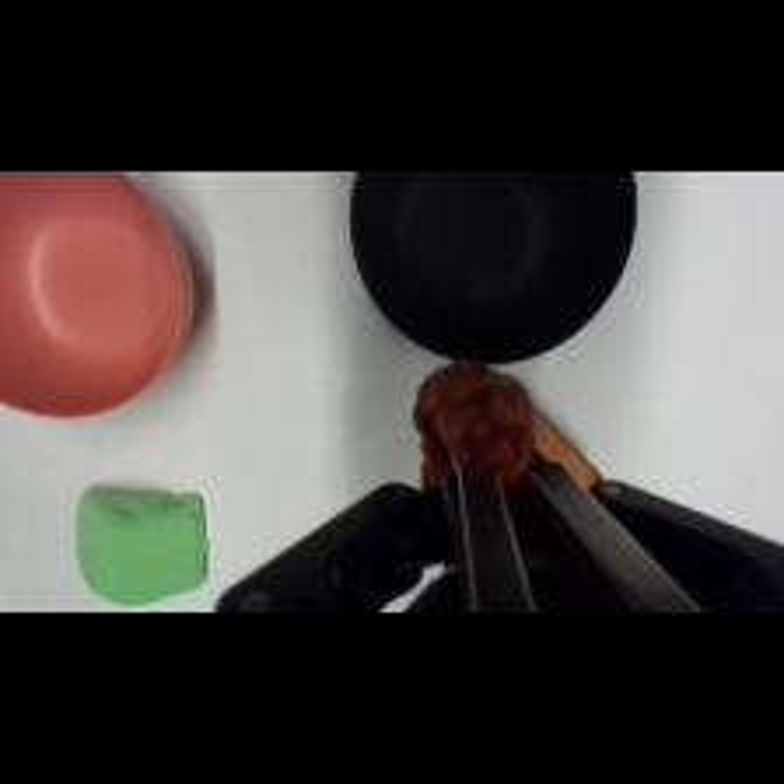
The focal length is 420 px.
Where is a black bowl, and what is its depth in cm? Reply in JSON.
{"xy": [495, 260], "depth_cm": 32.6}
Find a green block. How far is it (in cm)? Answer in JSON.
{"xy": [141, 544], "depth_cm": 33.2}
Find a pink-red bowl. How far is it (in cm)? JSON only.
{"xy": [78, 288], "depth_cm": 32.3}
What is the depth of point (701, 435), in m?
0.358
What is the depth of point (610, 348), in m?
0.342
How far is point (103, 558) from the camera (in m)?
0.326
